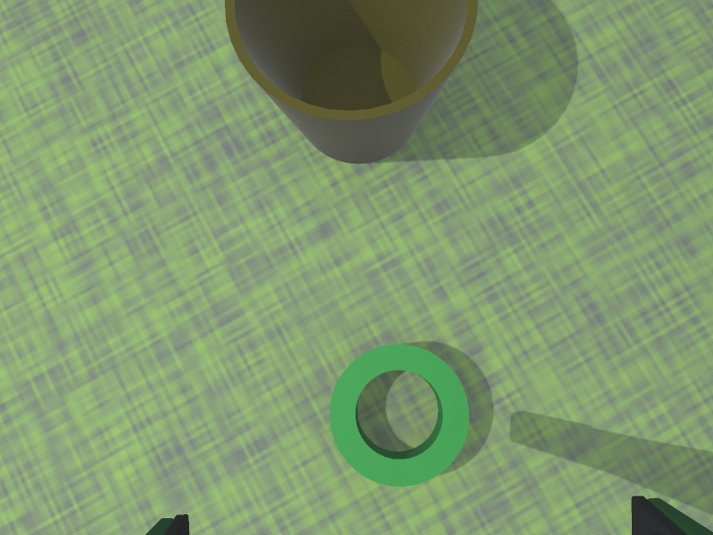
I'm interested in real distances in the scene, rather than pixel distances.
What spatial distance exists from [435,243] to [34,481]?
0.187 meters

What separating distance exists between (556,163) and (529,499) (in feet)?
0.442

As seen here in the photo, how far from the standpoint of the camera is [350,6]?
24.3 cm

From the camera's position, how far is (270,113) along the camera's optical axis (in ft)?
0.880

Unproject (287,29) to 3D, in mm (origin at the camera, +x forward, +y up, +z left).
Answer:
(234, 89, 26)

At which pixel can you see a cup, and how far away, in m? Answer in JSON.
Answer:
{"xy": [352, 65], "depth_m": 0.266}

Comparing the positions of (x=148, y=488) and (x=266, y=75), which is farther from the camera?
(x=148, y=488)

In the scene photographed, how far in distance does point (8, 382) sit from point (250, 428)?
0.332 feet

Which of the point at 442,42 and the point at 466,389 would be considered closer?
the point at 442,42

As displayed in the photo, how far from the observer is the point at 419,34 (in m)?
0.238

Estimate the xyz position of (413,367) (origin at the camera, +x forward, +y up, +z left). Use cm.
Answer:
(23.2, -3.7, -2.1)

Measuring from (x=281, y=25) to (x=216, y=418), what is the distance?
153 mm

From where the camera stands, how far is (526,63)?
0.267 m

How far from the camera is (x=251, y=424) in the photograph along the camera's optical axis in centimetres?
25.0

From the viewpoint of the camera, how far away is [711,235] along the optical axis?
0.254m

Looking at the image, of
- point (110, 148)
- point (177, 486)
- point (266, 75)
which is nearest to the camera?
point (266, 75)

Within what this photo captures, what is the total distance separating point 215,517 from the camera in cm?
24.6

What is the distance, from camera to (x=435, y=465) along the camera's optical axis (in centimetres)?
22.7
